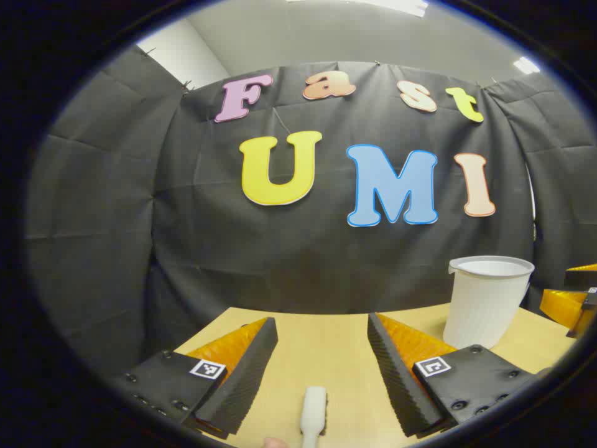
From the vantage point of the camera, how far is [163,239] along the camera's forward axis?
63.4cm

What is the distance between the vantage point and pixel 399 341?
0.079 m

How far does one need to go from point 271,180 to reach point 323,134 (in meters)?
0.222

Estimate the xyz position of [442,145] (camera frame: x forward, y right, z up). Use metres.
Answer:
(0.472, 0.457, 0.297)

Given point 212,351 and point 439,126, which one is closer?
point 212,351

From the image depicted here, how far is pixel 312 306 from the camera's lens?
556 millimetres

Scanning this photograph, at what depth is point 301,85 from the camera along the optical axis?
556 millimetres

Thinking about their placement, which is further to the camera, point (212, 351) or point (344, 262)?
point (344, 262)

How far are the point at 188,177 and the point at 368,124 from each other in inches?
25.29

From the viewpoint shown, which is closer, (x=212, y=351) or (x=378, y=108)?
(x=212, y=351)

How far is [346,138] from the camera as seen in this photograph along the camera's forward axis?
0.530 meters

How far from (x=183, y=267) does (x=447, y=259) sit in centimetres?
89.2

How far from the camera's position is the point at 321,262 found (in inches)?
21.64

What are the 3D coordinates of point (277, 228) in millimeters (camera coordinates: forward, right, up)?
(571, -62, -13)

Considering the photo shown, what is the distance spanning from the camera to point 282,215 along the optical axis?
568 mm

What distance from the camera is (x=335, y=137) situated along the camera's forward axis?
53.5 cm

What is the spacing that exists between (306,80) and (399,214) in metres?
0.634

